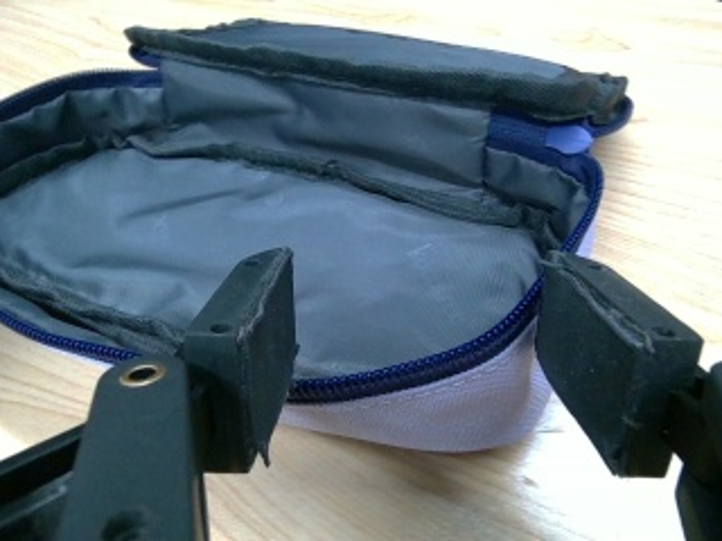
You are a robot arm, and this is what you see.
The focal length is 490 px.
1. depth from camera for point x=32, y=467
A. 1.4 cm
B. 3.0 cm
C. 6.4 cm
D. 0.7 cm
C
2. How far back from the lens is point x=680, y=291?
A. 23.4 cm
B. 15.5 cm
B
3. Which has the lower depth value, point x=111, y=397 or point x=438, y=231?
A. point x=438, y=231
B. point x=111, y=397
B
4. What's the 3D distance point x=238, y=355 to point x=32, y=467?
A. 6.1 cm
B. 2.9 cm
B
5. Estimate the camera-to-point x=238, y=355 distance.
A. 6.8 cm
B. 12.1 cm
A
